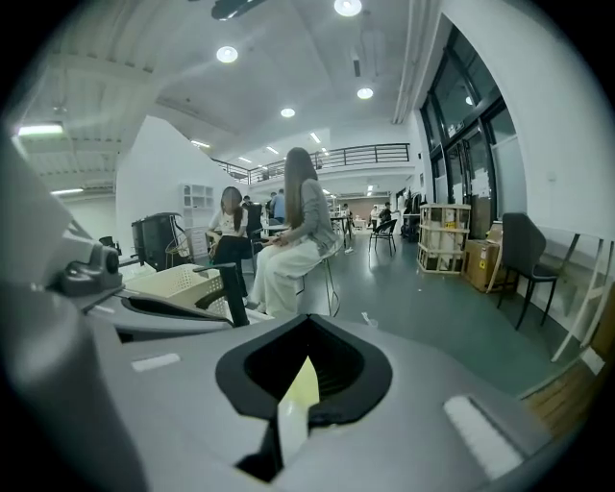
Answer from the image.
[request] Now find how far the point at x=420, y=330 is from the point at x=441, y=257. I need it in feet.
[reply] 4.2 ft
[request] Distance from the point at x=407, y=139 to the point at x=363, y=180 (feet)?
[reply] 8.0 ft
[request] The point at x=420, y=330 vs the point at x=397, y=135, which is nearer the lens?
[reply] the point at x=420, y=330
[request] How far off is the point at x=407, y=139 from whoever took this picture (feet)?
[reply] 13.9 ft
[request] Find which of the point at x=366, y=248 and the point at x=441, y=257 lies farther from the camera.
[reply] the point at x=366, y=248
[request] please estimate depth for the point at x=363, y=180
I need it in feet.
[reply] 18.3 ft
[request] In this picture, how far from the camera is the point at x=328, y=236 (feet)?
[reply] 3.4 ft
